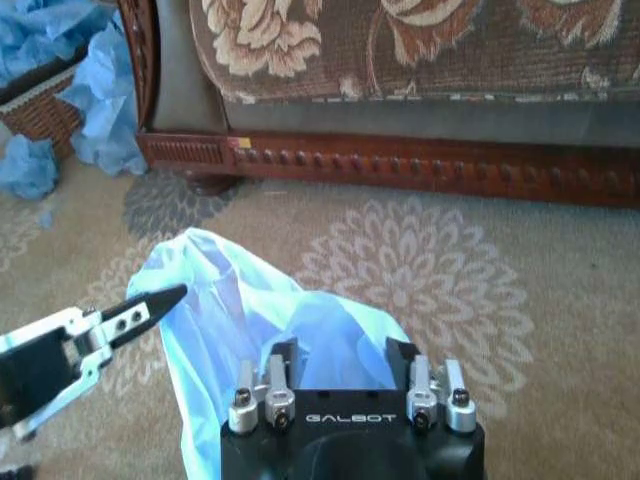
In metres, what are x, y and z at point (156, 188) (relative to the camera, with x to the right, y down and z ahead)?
(-0.485, -0.126, 0.941)

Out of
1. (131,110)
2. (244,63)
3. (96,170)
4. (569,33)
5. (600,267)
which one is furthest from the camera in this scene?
(96,170)

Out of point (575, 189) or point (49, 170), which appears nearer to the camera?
point (575, 189)

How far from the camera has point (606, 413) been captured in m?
0.461

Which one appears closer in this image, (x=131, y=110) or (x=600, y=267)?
(x=600, y=267)

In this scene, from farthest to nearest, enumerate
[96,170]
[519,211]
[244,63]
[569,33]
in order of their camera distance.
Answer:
[96,170]
[519,211]
[244,63]
[569,33]

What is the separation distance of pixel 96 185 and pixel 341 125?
80.9 cm

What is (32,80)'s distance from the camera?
987 millimetres

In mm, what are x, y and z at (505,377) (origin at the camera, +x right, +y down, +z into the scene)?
(288, 156, 512)

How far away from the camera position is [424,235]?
27.51 inches

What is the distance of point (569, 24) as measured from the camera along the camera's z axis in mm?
381

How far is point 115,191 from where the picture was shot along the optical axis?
958mm

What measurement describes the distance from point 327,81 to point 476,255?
15.38 inches

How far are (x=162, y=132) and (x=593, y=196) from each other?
88.6cm

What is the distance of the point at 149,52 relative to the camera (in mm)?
649

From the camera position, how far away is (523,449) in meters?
0.455

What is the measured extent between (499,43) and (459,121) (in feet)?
0.539

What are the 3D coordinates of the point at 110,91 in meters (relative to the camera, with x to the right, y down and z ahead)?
(-0.593, -0.323, 0.898)

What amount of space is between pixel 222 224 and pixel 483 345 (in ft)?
2.016

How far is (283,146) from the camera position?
0.696 m

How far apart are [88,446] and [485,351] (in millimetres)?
676

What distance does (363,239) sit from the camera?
0.721 m

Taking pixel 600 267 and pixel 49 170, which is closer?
pixel 600 267
